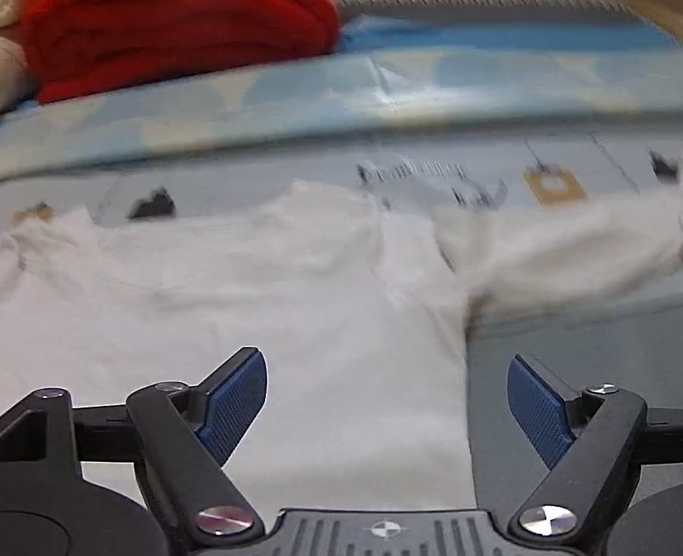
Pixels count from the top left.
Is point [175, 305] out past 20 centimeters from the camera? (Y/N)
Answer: Y
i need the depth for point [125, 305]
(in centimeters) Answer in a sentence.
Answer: Looking through the camera, point [125, 305] is about 45.6 centimeters away.
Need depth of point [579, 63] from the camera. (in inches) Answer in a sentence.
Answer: The z-distance from the camera to point [579, 63] is 33.5 inches.
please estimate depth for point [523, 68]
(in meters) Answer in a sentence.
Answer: From the lens, point [523, 68] is about 0.835 meters away.
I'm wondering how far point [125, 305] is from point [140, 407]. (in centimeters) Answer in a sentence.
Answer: The actual distance between point [140, 407] and point [125, 305] is close to 39.7 centimeters.
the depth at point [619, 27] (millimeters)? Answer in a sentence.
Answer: The distance between the lens and point [619, 27] is 1065 millimeters.
